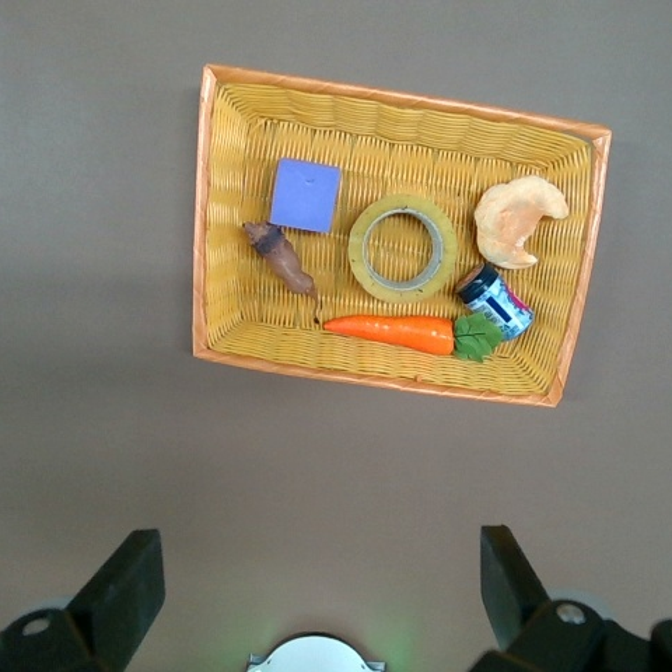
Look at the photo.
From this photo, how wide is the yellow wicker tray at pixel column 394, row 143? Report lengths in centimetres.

39.4 centimetres

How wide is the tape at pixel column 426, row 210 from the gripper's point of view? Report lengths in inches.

4.3 inches

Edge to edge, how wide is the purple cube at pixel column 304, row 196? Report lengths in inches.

2.3 inches

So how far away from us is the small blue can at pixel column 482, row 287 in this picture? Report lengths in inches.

22.2 inches

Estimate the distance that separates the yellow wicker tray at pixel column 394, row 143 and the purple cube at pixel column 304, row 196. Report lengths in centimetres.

12.2 centimetres

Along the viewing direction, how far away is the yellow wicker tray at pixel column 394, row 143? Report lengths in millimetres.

570 millimetres

